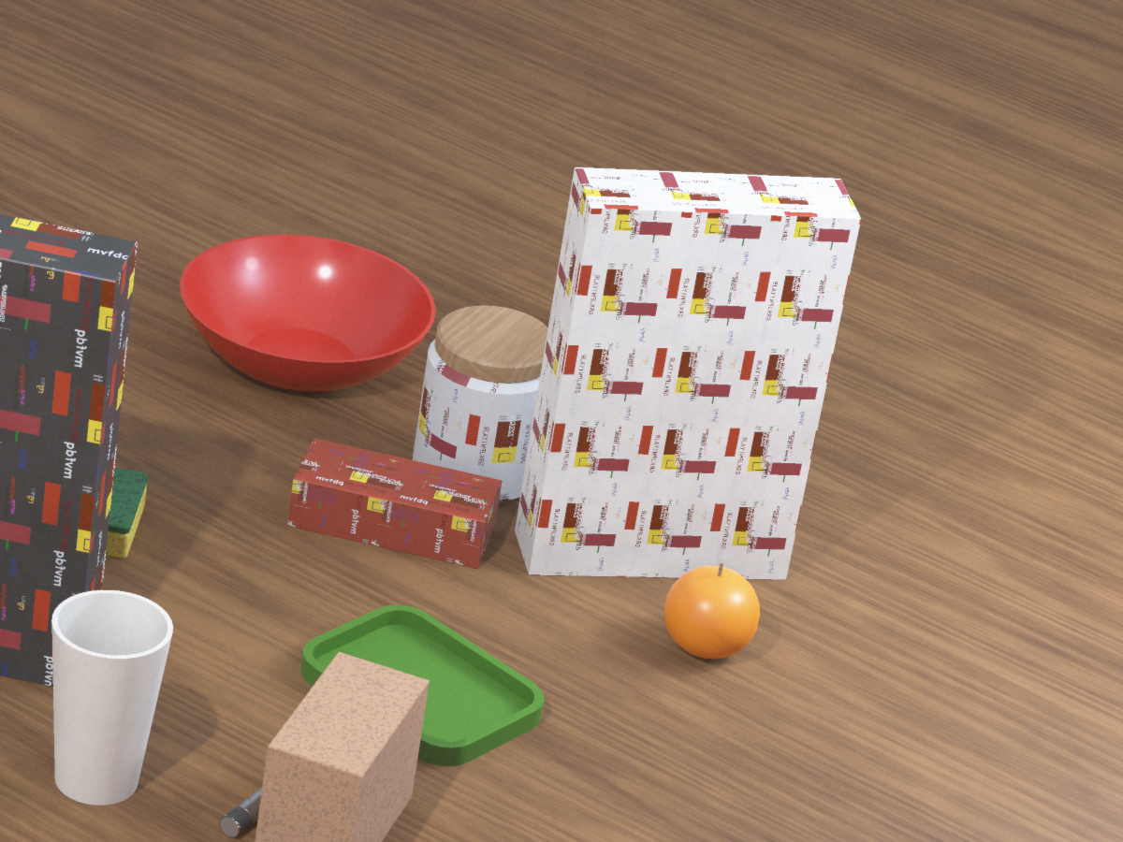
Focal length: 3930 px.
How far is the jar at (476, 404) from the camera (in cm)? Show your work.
Actual size ≈ 11.5 cm
Opposite edges: (466, 471), (493, 306)
Apparent size = √((493 - 466)² + (471 - 306)²) = 167 px
Depth = focal length · actual size / apparent size = 3930 · 11.5 / 167 = 270.6 cm
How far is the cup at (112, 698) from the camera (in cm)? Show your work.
Actual size ≈ 12.6 cm
Opposite edges: (112, 590), (112, 803)
Apparent size = 803 - 590 = 213 px
Depth = focal length · actual size / apparent size = 3930 · 12.6 / 213 = 232.5 cm
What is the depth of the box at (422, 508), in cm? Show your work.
Actual size ≈ 13.7 cm
Opposite edges: (293, 480), (494, 525)
Apparent size = √((494 - 293)² + (525 - 480)²) = 206 px
Depth = focal length · actual size / apparent size = 3930 · 13.7 / 206 = 261.4 cm
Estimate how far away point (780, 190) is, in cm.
251.8
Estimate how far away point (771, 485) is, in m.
2.60
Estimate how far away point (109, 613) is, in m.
2.32
